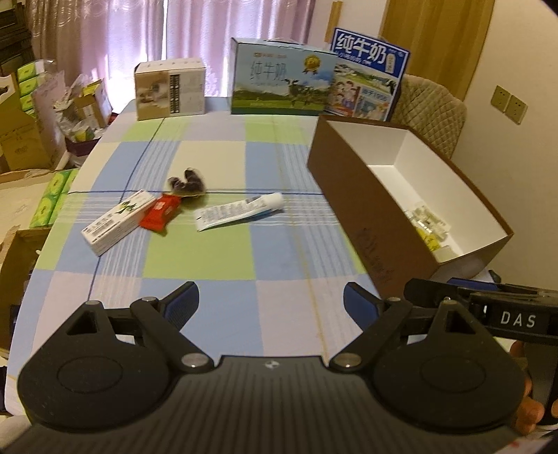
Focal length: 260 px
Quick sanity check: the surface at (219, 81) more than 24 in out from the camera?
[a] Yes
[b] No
[a]
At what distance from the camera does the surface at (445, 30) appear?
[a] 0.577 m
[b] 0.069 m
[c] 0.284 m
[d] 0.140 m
[a]
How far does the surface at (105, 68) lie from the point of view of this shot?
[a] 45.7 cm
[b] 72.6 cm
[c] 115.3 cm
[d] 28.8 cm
[c]
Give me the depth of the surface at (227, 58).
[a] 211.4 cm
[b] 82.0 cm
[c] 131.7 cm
[c]
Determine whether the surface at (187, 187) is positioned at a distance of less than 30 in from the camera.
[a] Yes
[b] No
[a]
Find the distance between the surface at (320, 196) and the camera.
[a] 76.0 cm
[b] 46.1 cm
[b]
